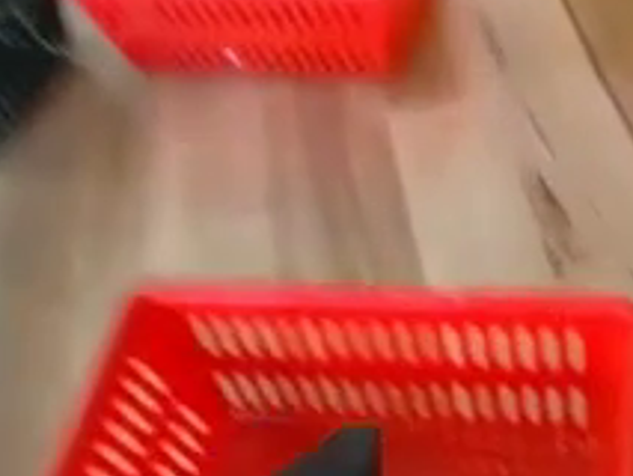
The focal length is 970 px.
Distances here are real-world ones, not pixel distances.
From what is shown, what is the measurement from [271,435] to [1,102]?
22.8cm

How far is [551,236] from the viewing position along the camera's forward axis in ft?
1.13

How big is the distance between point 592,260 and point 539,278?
0.02 metres

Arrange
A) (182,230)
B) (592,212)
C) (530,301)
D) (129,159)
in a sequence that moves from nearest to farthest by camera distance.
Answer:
(530,301) → (592,212) → (182,230) → (129,159)

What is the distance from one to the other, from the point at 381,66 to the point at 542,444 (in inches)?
7.57

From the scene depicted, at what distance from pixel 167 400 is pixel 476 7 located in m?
0.24

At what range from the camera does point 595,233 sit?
341 mm

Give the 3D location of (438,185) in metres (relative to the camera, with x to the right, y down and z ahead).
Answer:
(0.048, -0.020, 0.377)

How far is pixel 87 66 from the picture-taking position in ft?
1.61

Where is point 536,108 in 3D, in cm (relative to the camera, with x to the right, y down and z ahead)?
(9.1, -5.3, 39.2)

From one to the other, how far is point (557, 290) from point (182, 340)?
0.13 m

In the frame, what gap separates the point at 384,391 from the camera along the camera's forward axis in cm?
29.8

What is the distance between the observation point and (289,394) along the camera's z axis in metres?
0.31

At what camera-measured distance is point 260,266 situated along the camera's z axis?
0.37m

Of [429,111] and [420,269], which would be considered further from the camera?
[429,111]

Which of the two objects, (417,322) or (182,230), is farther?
(182,230)

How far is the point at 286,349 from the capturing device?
297 mm

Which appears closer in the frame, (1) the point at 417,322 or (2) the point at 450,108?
(1) the point at 417,322

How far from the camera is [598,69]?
15.70 inches

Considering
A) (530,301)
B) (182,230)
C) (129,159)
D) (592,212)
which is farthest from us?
(129,159)

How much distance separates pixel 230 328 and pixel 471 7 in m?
0.22

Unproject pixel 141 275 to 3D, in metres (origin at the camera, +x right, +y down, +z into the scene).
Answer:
(-0.066, 0.015, 0.388)

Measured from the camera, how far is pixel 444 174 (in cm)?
38.1
